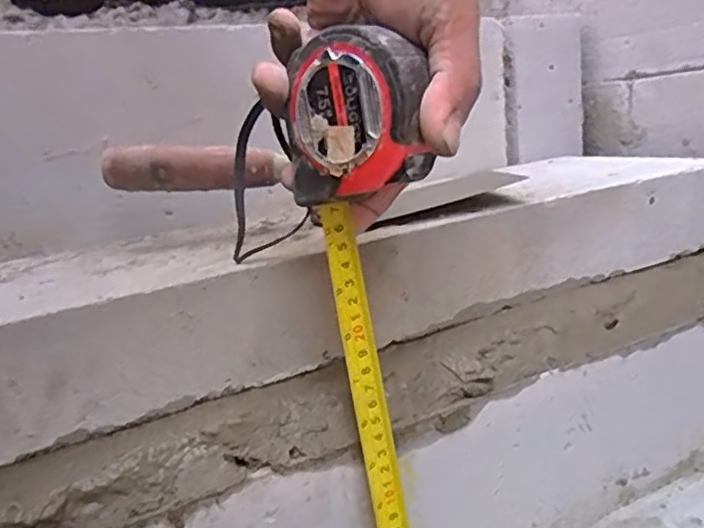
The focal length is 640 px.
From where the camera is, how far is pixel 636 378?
0.461 m

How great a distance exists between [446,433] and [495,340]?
0.076 metres

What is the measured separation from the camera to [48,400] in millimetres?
332

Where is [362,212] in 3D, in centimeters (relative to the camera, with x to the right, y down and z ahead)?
(0.6, -2.7, 34.3)

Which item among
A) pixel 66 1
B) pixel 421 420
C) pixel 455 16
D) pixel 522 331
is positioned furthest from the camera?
pixel 66 1

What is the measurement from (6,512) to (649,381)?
42.3 centimetres

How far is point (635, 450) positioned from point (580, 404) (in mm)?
87

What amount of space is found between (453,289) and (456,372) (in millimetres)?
68

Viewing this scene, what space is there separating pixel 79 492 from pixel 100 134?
0.313m

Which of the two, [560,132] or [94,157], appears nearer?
[94,157]

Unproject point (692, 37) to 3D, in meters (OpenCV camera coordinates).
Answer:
(0.339, -0.225, 0.641)

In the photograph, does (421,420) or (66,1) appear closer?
(421,420)

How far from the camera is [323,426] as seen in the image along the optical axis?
0.359m

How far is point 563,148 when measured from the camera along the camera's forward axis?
2.412 ft

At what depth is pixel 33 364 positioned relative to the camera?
1.072 ft

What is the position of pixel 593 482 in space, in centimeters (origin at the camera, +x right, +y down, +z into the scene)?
(18.3, 16.5, 46.8)

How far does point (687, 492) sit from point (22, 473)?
0.479 metres

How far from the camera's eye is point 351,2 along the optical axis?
1.058 feet

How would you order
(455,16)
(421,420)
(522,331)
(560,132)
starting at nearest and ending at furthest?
(455,16), (421,420), (522,331), (560,132)

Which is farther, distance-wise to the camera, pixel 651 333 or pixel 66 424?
pixel 651 333

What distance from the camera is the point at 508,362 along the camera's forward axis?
0.415 meters

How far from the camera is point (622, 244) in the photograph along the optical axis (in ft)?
1.694

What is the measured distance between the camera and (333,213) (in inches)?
13.33
